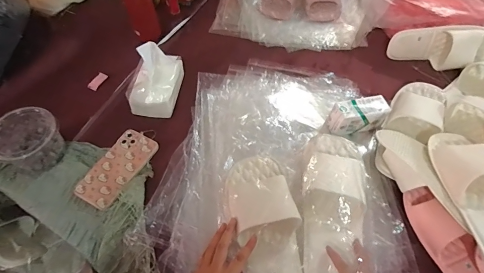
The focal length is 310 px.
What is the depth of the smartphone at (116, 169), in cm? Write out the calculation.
Edge pixels: (143, 132), (85, 201)
Real size across the view ≈ 17.4 cm
Size in the image = √((143 − 85)² + (201 − 132)²) = 90 px
Depth = focal length × real size / size in the image = 310 × 17.4 / 90 = 59.9 cm
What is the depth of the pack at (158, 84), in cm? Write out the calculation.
Edge pixels: (154, 42), (138, 115)
Real size across the view ≈ 16.0 cm
Size in the image = √((154 − 138)² + (115 − 42)²) = 75 px
Depth = focal length × real size / size in the image = 310 × 16.0 / 75 = 66.1 cm
